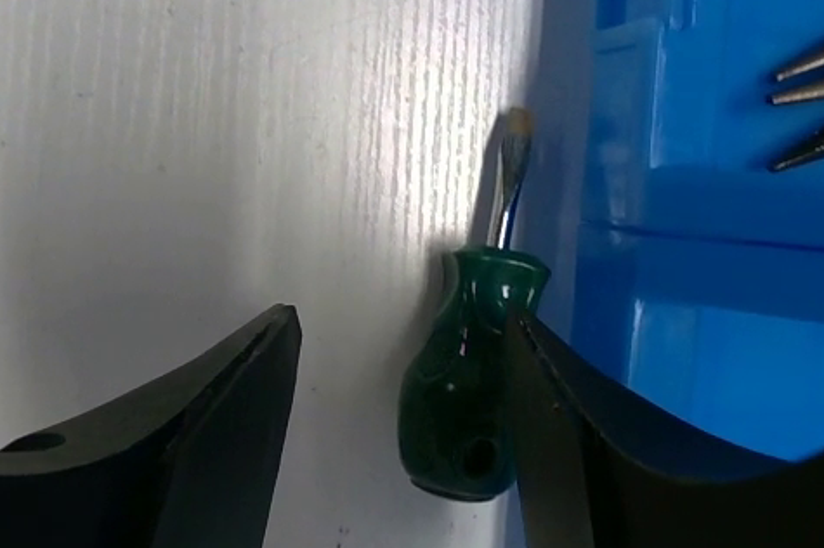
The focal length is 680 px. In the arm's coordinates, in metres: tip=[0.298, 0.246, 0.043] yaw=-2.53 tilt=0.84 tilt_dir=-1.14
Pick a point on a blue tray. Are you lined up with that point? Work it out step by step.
Blue tray: pixel (795, 311)
Spot straight below the gripper: (381, 304)
Gap right in the picture ≈ 0.057 m
Gap up in the picture ≈ 0.009 m
Picture right, in the arm's axes = (cos(yaw), sin(yaw)) = (cos(-2.53), sin(-2.53)) = (-0.819, -0.574)
Picture up, in the arm's axes = (-sin(yaw), cos(yaw)) = (0.574, -0.819)
Move = gap right · picture right + gap up · picture up = 0.057 · (-0.819, -0.574) + 0.009 · (0.574, -0.819) = (-0.042, -0.040) m
Target = tip + move = (0.298, 0.246) + (-0.042, -0.040) = (0.256, 0.206) m
Length of the move = √((-0.042)² + (-0.040)²) = 0.058 m
Lined up (within 0.02 m)? 0.058 ≥ 0.02, so no
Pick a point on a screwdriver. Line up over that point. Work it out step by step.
Screwdriver: pixel (455, 444)
Spot straight below the gripper: (381, 304)
Gap right in the picture ≈ 0.013 m
Gap up in the picture ≈ -0.029 m
Picture right, in the arm's axes = (cos(yaw), sin(yaw)) = (cos(-2.53), sin(-2.53)) = (-0.819, -0.574)
Picture up, in the arm's axes = (-sin(yaw), cos(yaw)) = (0.574, -0.819)
Move = gap right · picture right + gap up · picture up = 0.013 · (-0.819, -0.574) + (-0.029) · (0.574, -0.819) = (-0.027, 0.016) m
Target = tip + move = (0.298, 0.246) + (-0.027, 0.016) = (0.271, 0.262) m
Length of the move = √((-0.027)² + 0.016²) = 0.031 m
Lined up before moving (within 0.02 m)? 0.031 ≥ 0.02, so no
